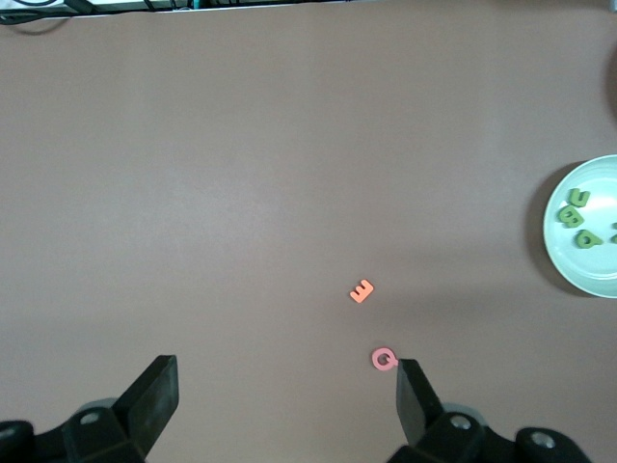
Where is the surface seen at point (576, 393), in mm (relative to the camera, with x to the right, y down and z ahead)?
(389, 231, 543)

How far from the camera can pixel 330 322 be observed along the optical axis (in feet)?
1.805

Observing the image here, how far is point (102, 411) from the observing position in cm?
10.8

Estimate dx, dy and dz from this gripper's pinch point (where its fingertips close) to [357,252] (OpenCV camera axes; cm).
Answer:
(7.7, -3.8, 38.3)

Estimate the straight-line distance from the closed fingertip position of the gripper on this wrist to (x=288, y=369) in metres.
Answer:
0.413

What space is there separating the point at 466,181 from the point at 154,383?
51.5cm

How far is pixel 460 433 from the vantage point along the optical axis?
0.100 metres

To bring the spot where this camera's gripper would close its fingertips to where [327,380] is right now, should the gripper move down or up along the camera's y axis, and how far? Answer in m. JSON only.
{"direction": "down", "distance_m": 0.152}

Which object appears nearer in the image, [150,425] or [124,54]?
[150,425]

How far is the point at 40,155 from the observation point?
0.557 meters

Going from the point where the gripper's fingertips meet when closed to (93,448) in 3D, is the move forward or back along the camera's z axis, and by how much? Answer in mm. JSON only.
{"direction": "back", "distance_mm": 75}

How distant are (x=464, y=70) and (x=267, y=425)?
0.598 meters

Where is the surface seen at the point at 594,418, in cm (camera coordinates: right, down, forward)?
(41.3, 26.7, 54.3)

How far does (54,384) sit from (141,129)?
40.7 cm

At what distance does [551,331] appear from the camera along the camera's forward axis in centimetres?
54.2

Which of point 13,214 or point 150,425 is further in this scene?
point 13,214

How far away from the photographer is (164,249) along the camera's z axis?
0.555 m

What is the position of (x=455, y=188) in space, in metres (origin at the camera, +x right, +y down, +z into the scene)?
(0.209, -0.068, 0.542)

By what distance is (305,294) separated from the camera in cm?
55.1

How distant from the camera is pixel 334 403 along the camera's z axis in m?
0.552

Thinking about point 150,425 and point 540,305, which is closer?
point 150,425

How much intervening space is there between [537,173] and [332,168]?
29.8 centimetres

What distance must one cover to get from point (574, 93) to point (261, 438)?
0.683 m

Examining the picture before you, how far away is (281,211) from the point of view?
21.62 inches

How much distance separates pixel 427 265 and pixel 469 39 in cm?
33.5
